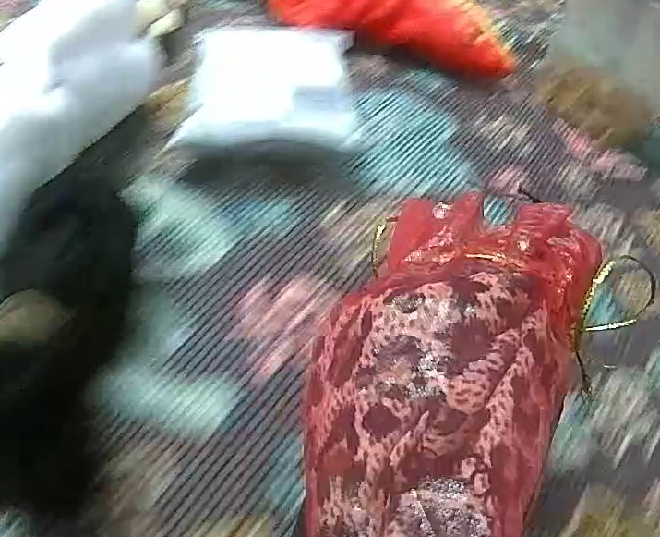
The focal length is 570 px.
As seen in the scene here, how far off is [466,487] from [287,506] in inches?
3.45

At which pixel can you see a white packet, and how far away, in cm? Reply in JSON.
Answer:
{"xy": [269, 99], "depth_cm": 25.0}

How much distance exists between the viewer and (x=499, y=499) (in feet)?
0.263

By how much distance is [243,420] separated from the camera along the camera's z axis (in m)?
0.171

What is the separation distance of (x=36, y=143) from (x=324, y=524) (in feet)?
0.529

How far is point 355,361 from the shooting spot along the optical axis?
0.316ft

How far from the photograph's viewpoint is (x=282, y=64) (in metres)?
0.276

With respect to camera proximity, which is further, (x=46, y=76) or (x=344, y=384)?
(x=46, y=76)

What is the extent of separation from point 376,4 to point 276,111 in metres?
0.134

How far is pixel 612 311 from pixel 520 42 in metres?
0.275

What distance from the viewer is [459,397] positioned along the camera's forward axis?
3.48 inches

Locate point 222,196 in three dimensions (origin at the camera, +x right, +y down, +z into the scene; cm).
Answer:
(-4.6, -3.1, 24.0)

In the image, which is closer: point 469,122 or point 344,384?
point 344,384

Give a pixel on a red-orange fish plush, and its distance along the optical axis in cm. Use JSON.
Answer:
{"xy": [379, 6], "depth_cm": 32.6}

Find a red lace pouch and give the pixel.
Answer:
(435, 413)

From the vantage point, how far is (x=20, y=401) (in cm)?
13.7

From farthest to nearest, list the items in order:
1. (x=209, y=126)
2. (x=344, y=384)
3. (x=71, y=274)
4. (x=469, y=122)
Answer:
(x=469, y=122)
(x=209, y=126)
(x=71, y=274)
(x=344, y=384)

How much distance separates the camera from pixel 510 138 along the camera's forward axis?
0.304m

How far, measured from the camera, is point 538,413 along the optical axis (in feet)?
0.300

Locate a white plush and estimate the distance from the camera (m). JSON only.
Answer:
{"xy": [19, 127], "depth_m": 0.169}

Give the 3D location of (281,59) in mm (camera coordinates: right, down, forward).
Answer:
(-27, -108, 280)
